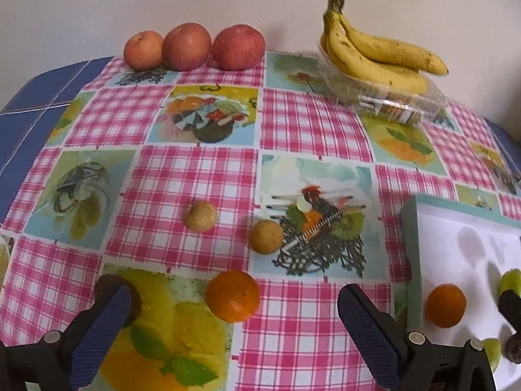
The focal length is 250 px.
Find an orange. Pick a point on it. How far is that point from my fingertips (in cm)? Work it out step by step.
Where the fingertips would meet: pixel (231, 275), depth ≈ 13.1 cm
Orange: pixel (233, 292), depth ≈ 15.1 cm
Forward = object depth - fingertip depth = 15.1 - 13.1 = 2.0 cm
Right of the fingertips ≈ 0.1 cm
Down from the fingertips ≈ 1.7 cm
Straight-line distance = √(forward² + right² + down²) = √(2.0² + 0.1² + 1.7²) = 2.6 cm
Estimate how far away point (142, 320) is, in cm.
16.7
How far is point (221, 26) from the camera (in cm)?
34.4
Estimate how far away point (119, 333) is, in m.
0.161
